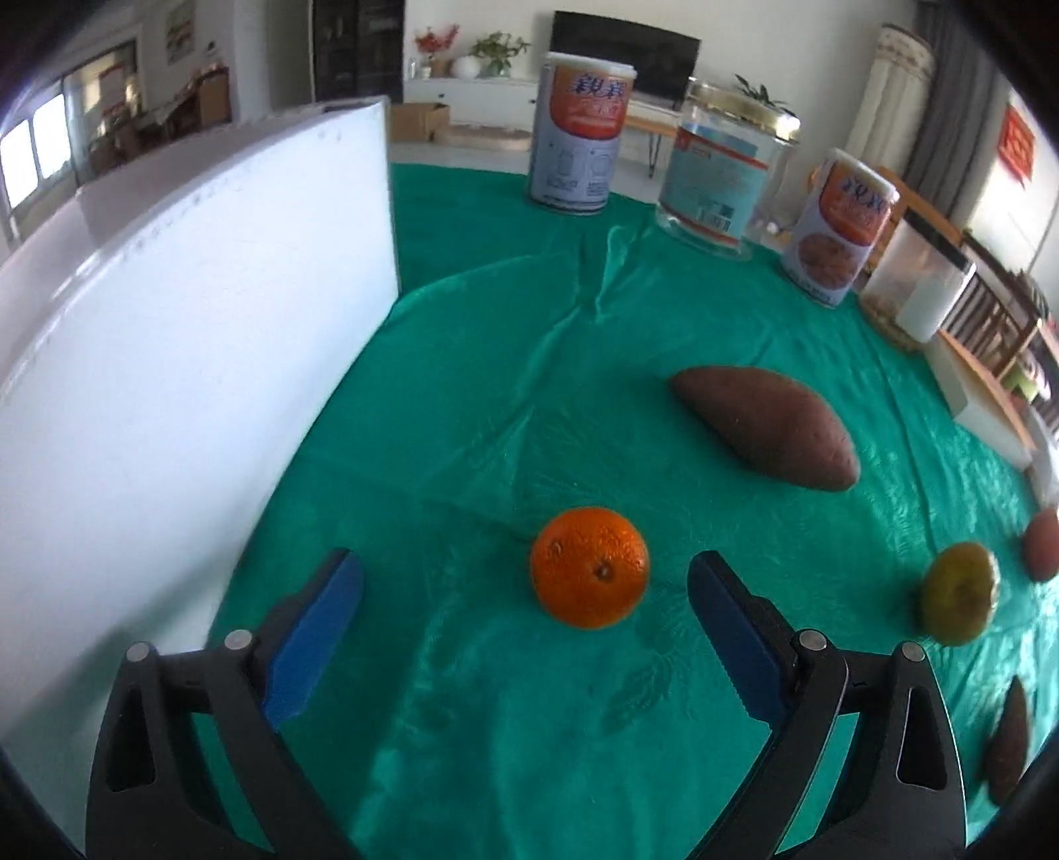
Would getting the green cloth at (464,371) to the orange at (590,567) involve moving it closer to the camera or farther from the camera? closer
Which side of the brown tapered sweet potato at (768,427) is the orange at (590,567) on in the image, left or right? left
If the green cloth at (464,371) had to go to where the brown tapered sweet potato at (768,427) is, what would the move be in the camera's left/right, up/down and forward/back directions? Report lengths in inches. right by 4.4, down by 0.9 and back by 1.1
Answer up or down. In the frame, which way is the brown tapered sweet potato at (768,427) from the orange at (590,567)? up
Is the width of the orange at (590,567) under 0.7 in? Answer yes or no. no
